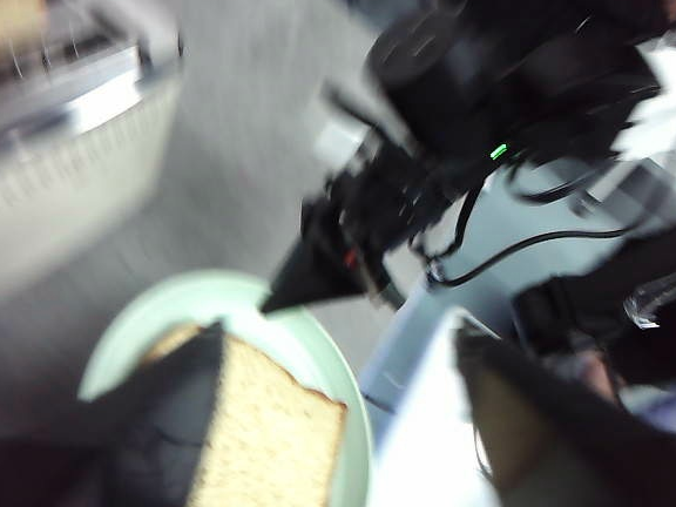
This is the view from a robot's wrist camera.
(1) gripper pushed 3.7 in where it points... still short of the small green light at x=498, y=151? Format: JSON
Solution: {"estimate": true}
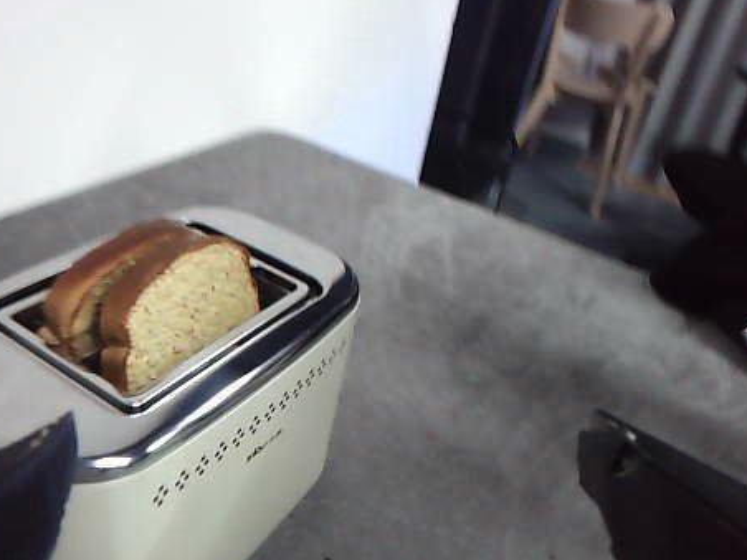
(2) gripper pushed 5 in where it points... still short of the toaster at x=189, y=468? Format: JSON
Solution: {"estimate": true}
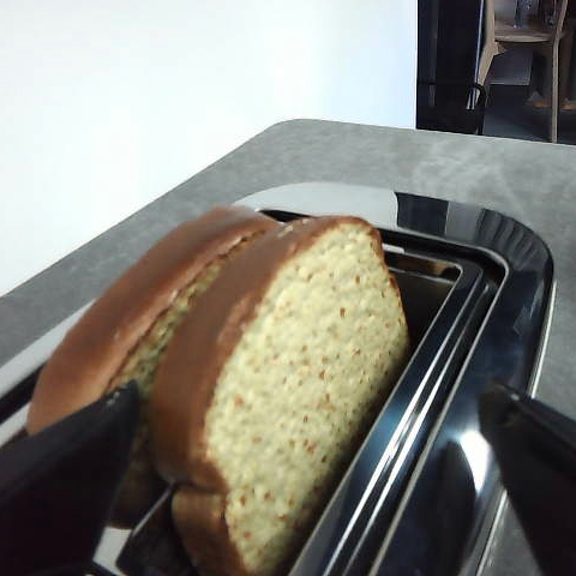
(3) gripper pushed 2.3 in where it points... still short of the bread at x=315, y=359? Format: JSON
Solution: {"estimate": false}
